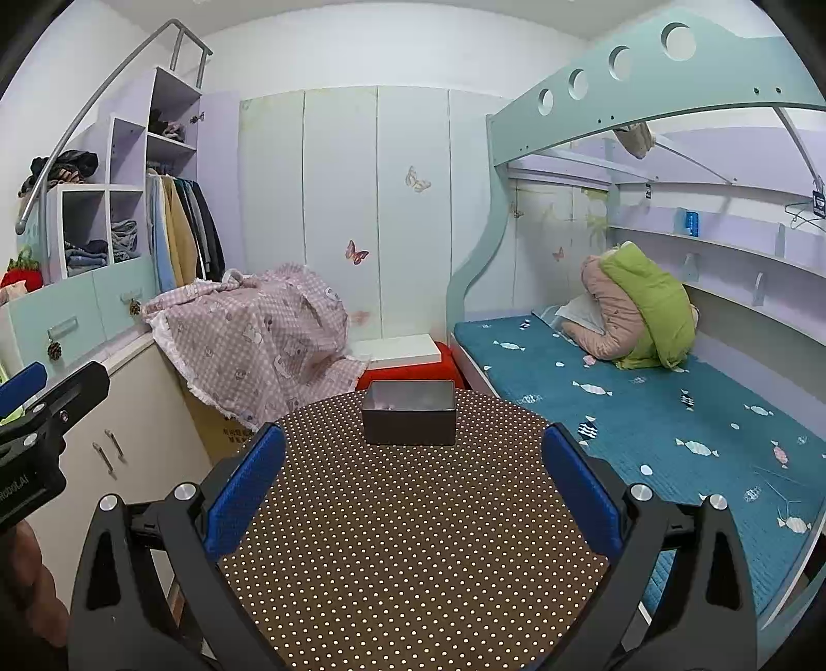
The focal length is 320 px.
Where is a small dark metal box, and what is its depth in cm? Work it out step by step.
Pixel: (400, 411)
Edge pixels: (362, 412), (456, 412)
Span in pixels = 456 - 362 = 94 px
Real span ≈ 13.9 cm
Depth = focal length × real span / span in pixels = 320 × 13.9 / 94 = 47.3 cm
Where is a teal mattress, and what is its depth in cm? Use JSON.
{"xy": [661, 406], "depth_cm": 90.7}
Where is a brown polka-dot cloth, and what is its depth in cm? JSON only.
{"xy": [382, 558], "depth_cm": 28.9}
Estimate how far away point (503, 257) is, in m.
1.767
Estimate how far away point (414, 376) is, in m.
1.550
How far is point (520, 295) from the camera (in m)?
1.861
